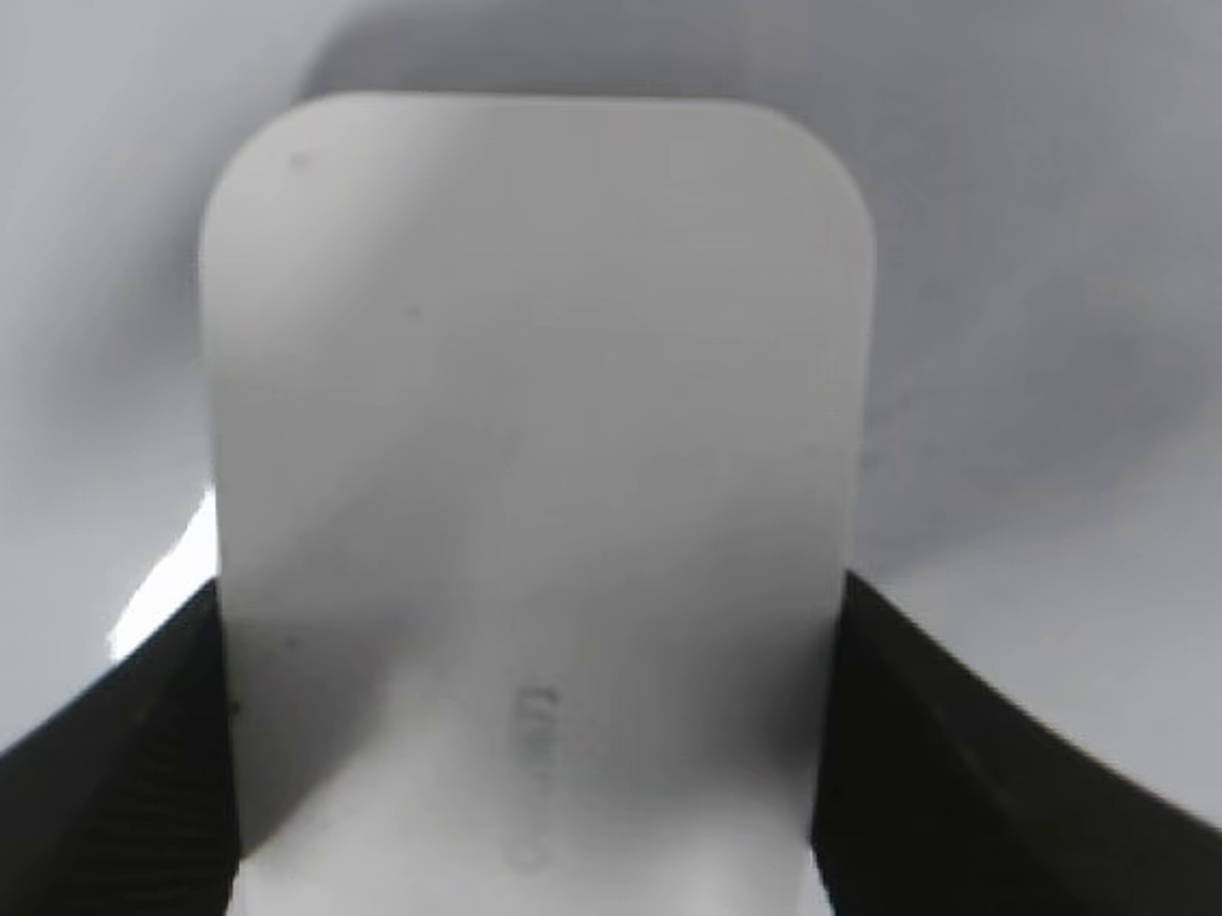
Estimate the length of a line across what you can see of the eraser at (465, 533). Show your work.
Real size ~ 6.2 cm
Edge pixels: (220, 533), (850, 533)
Size in the image = 850 - 220 = 630 px
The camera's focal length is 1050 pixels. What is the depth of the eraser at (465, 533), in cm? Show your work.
Depth = focal length * real size / size in the image = 1050 * 6.2 / 630 = 10.3 cm
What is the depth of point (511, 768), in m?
0.11
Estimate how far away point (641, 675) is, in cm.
10.7
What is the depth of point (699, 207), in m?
0.10
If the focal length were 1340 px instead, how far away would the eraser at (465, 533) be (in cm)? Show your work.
Depth = focal length * real size / size in the image = 1340 * 6.2 / 630 = 13.2 cm
